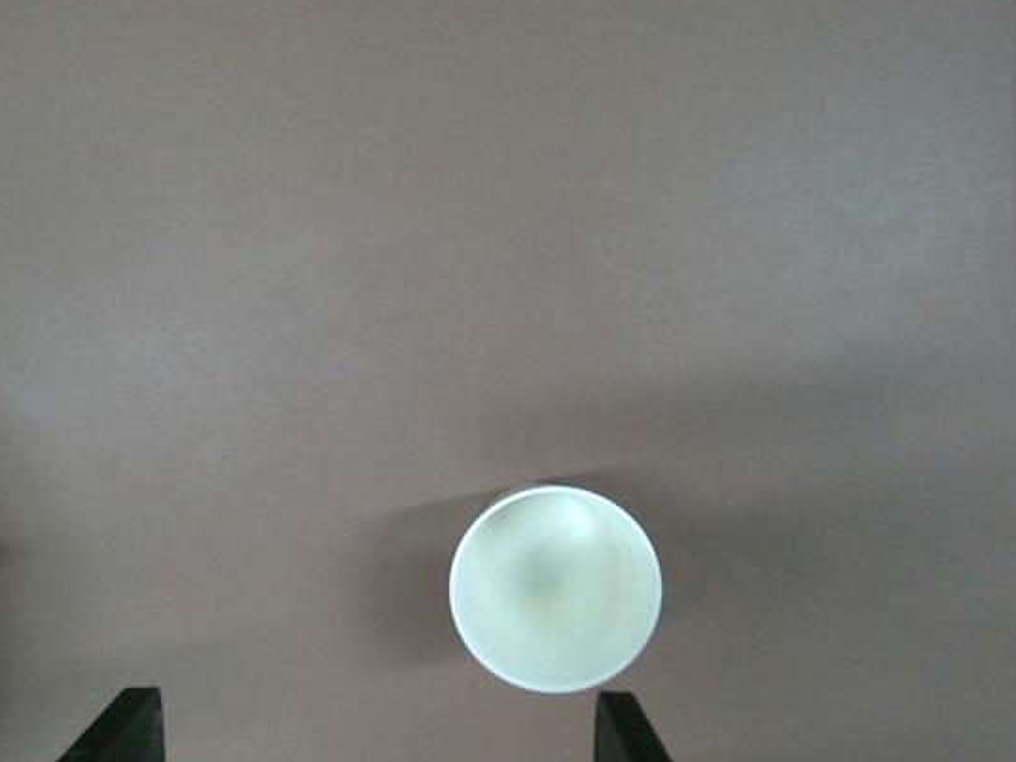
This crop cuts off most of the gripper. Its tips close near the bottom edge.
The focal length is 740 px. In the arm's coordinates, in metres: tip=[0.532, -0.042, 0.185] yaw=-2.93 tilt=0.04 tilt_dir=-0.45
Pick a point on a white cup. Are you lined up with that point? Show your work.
White cup: at (556, 582)
Where the gripper would land: (416, 557)
Gap right in the image ≈ 0.067 m
Gap up in the image ≈ -0.012 m
Image right, in the arm's axes = (cos(yaw), sin(yaw)) = (cos(-2.93), sin(-2.93)) = (-0.978, -0.210)
Image up, in the arm's axes = (-sin(yaw), cos(yaw)) = (0.210, -0.978)
Move = gap right × image right + gap up × image up = 0.067 × (-0.978, -0.210) + (-0.012) × (0.210, -0.978) = (-0.068, -0.002) m
New position = tip + move = (0.532, -0.042) + (-0.068, -0.002) = (0.464, -0.044) m
Distance to move = √((-0.068)² + (-0.002)²) = 0.068 m
Lined up (within 0.02 m)? 0.068 ≥ 0.02, so no
